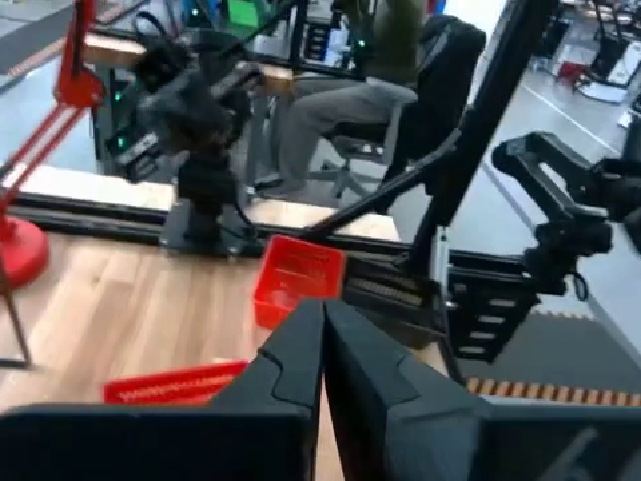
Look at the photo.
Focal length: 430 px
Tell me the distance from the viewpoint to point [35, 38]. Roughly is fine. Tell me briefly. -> Its depth is about 376 cm.
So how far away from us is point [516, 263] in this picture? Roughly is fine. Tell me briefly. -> I'd estimate 84 cm.
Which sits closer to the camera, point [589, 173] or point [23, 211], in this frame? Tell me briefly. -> Point [23, 211] is the nearer one.
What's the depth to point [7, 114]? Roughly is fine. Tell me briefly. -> Looks like 259 cm.
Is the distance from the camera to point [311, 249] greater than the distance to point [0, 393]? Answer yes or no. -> Yes.
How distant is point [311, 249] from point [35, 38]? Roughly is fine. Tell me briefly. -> The distance is about 445 cm.
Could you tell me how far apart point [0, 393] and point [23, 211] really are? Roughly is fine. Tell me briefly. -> It comes to 33 cm.
